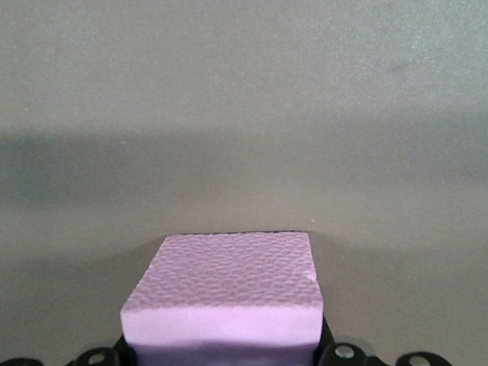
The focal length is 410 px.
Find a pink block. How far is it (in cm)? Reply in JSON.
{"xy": [221, 317], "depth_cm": 11.0}
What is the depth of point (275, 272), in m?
0.131
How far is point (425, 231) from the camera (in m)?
0.176
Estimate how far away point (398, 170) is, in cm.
17.2
